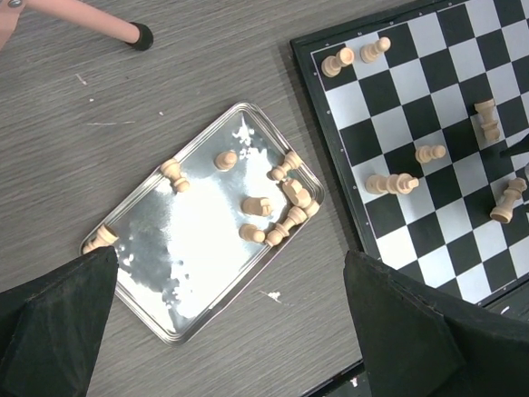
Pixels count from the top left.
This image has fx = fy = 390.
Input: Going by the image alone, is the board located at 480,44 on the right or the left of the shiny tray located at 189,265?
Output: Right.
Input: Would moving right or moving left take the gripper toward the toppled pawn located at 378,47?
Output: Right.
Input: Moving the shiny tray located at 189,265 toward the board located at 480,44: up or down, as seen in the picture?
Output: Up.
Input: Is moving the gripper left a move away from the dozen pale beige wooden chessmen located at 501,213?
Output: Yep.
